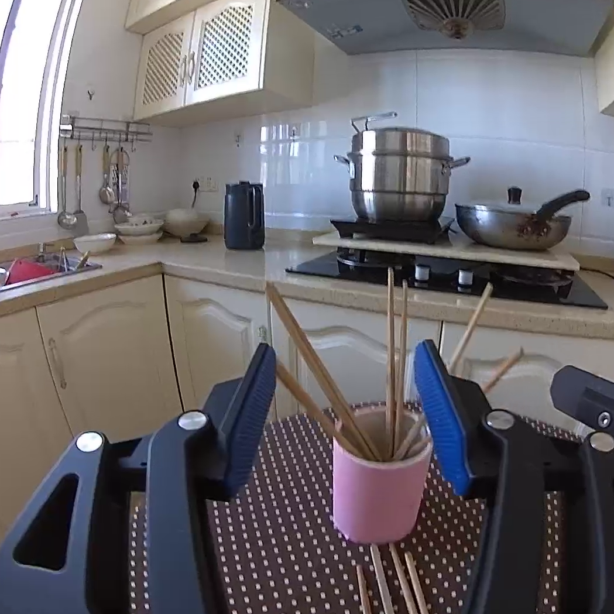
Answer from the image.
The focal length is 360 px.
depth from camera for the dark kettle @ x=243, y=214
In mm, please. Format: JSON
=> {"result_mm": 1171}
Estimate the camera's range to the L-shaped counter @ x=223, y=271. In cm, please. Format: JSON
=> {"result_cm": 90.4}
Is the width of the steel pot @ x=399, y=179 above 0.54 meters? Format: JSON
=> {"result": false}
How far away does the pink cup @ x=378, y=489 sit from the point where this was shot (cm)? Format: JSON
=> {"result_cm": 23.5}
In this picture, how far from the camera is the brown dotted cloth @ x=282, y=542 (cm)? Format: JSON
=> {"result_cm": 25.0}
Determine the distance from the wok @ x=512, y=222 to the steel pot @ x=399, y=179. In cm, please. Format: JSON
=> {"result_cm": 29.8}
